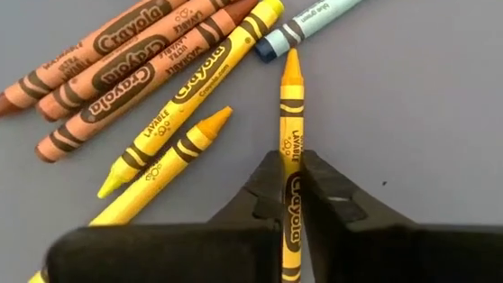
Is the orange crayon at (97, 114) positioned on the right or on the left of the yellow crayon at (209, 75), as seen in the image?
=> left
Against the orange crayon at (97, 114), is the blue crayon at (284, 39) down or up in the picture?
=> up
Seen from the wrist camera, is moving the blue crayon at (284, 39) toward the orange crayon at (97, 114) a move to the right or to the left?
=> left
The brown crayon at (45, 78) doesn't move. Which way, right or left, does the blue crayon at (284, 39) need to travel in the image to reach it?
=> left
